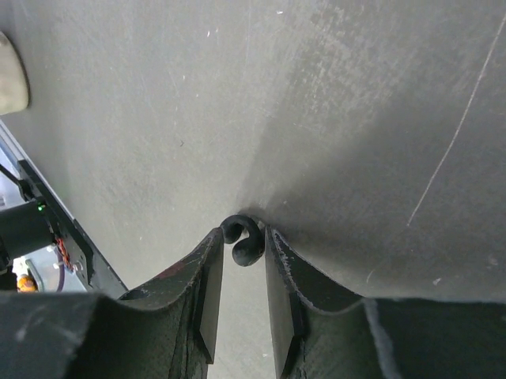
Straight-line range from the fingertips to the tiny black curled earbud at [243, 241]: 0.8 centimetres.
